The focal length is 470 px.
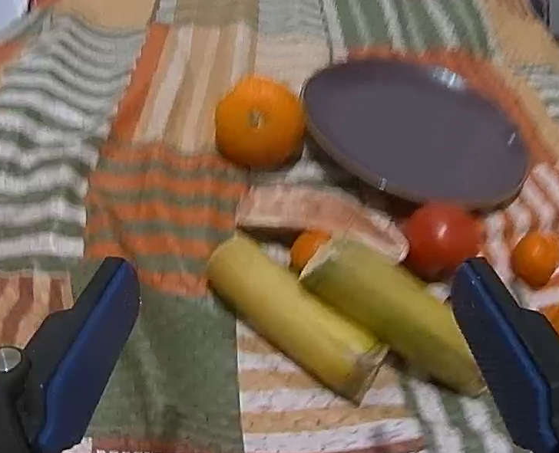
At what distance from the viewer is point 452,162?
348 millimetres

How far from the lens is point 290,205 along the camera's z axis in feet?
0.94

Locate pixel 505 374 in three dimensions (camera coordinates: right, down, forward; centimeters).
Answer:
(4.1, 2.9, 7.8)

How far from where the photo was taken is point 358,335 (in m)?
0.22

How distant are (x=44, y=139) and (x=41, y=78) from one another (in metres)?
0.06

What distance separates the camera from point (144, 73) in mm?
370

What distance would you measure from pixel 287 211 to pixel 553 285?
0.624ft

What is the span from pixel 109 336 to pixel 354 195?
0.827ft

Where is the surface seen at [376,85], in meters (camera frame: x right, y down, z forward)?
(0.086, -0.123, 0.396)

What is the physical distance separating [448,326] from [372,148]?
165 mm

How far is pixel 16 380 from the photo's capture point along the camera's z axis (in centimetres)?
7.0

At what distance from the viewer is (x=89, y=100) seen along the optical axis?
0.35 m

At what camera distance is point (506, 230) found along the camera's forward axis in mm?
307

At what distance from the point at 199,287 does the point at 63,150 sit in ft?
0.45

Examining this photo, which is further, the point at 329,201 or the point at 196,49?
the point at 196,49

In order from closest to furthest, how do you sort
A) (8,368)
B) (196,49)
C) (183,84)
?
(8,368) → (183,84) → (196,49)

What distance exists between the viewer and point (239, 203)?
0.29 meters

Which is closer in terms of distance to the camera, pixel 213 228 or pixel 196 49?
pixel 213 228

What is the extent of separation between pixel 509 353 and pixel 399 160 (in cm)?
27.7

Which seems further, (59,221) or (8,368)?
(59,221)

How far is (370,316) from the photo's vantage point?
225 mm

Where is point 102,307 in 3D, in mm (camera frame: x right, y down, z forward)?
(-36, 18, 91)

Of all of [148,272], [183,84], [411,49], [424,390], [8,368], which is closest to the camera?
[8,368]
